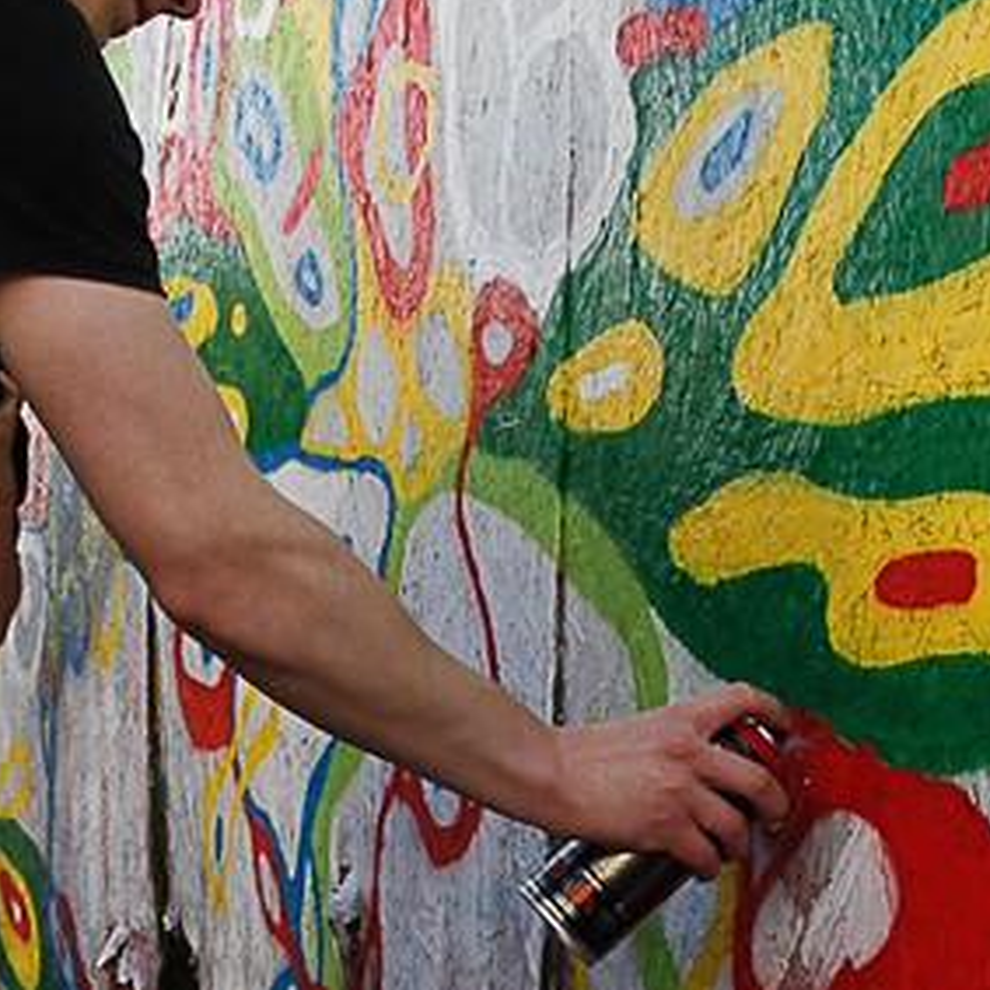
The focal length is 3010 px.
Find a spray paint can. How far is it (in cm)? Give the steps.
Position in the image: (624, 876)
Endpoints: (554, 932), (774, 732)
Size in the image = sqrt((774 - 554)^2 + (932 - 732)^2) = 297 px
Real size: about 16.8 cm
Depth = focal length * real size / size in the image = 3010 * 16.8 / 297 = 170.3 cm
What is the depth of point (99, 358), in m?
1.646
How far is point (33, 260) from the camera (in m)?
1.643
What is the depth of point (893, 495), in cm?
170.6
